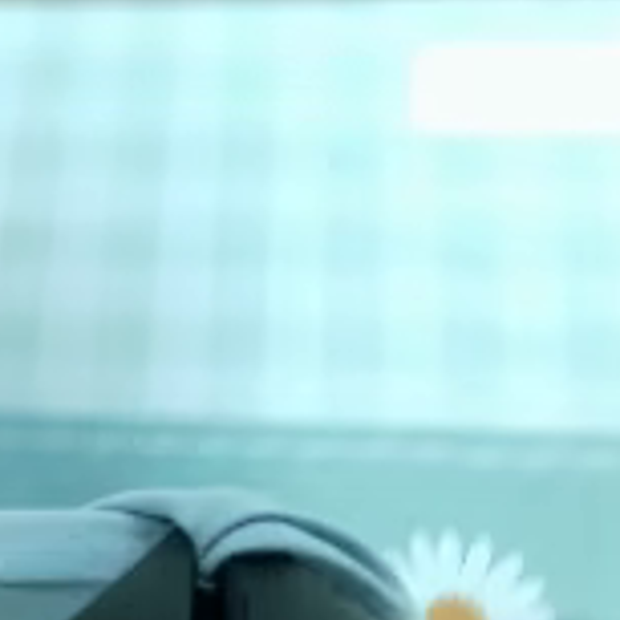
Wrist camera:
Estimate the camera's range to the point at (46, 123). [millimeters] 713 millimeters
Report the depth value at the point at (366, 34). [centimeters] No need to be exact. 74 centimeters
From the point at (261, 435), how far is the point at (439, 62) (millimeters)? 319 millimeters
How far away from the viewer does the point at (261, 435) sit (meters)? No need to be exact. 0.62 meters
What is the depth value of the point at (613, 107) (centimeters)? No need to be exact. 72 centimeters
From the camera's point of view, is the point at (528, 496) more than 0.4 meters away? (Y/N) Y
